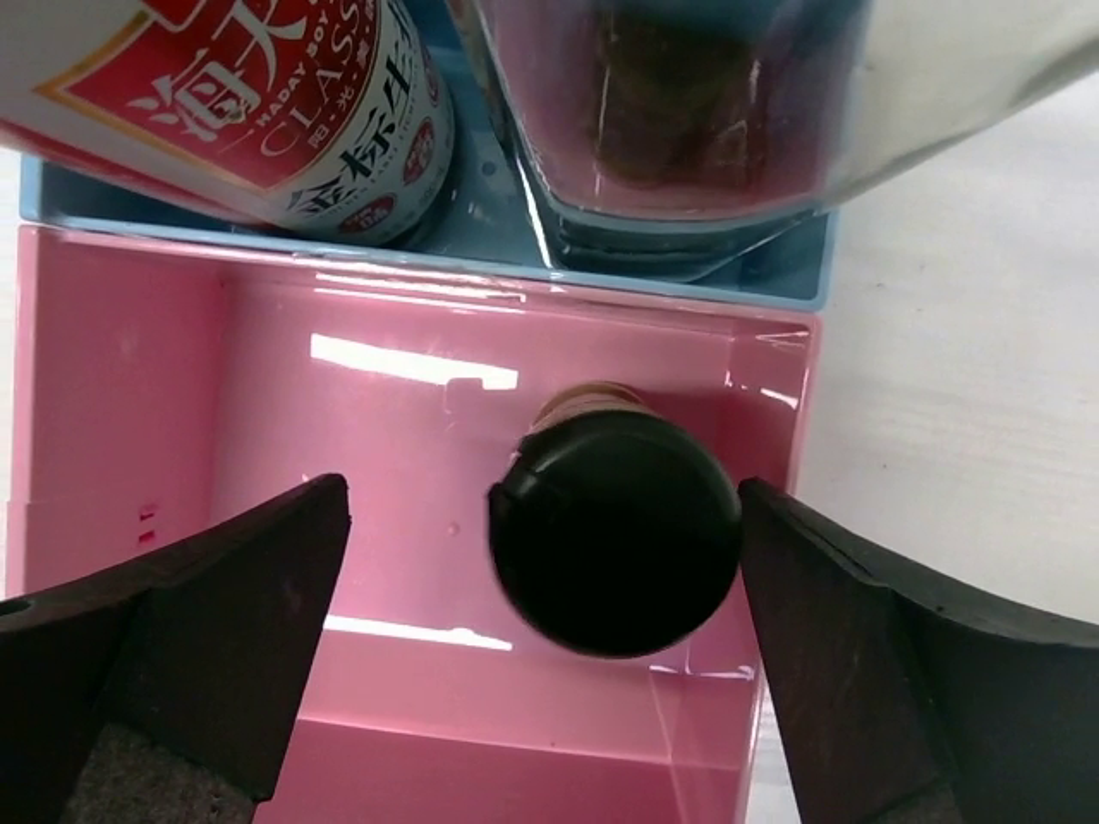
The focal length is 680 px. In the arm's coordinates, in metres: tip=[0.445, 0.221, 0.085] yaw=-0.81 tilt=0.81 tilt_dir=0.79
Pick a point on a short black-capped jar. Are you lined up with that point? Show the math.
Short black-capped jar: at (617, 534)
Going straight down, the gripper lands at: (538, 493)
Error right in the picture ≈ 0.016 m
Error up in the picture ≈ 0.001 m
Picture right, in the arm's axes = (cos(yaw), sin(yaw)) = (cos(-0.81), sin(-0.81)) = (0.689, -0.724)
Picture up, in the arm's axes = (-sin(yaw), cos(yaw)) = (0.724, 0.689)
Move = error right × picture right + error up × picture up = 0.016 × (0.689, -0.724) + 0.001 × (0.724, 0.689) = (0.012, -0.011) m
Goal = tip + move = (0.445, 0.221) + (0.012, -0.011) = (0.457, 0.210) m
Length of the move = √(0.012² + (-0.011)²) = 0.016 m
Lined up (within 0.02 m)? 0.016 < 0.02, so yes
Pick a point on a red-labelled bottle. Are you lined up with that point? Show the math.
Red-labelled bottle: at (260, 103)
Going straight down, the gripper lands at: (538, 493)
Error right in the picture ≈ -0.035 m
Error up in the picture ≈ 0.065 m
Picture right, in the arm's axes = (cos(yaw), sin(yaw)) = (cos(-0.81), sin(-0.81)) = (0.689, -0.724)
Picture up, in the arm's axes = (-sin(yaw), cos(yaw)) = (0.724, 0.689)
Move = error right × picture right + error up × picture up = -0.035 × (0.689, -0.724) + 0.065 × (0.724, 0.689) = (0.023, 0.070) m
Goal = tip + move = (0.445, 0.221) + (0.023, 0.070) = (0.468, 0.291) m
Length of the move = √(0.023² + 0.070²) = 0.074 m
Lined up (within 0.02 m)? 0.074 ≥ 0.02, so no
